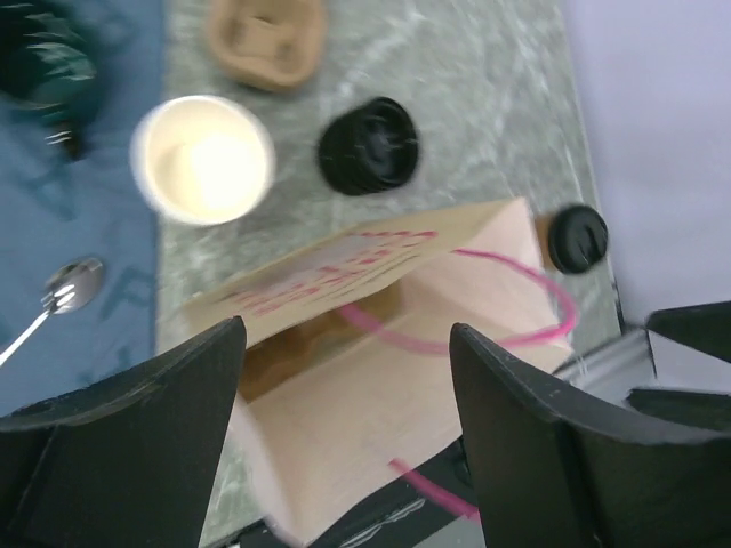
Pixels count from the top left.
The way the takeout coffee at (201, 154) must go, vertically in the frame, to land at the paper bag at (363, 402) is down.
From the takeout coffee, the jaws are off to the right as seen in the photo.
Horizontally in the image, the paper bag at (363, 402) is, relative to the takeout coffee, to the right.
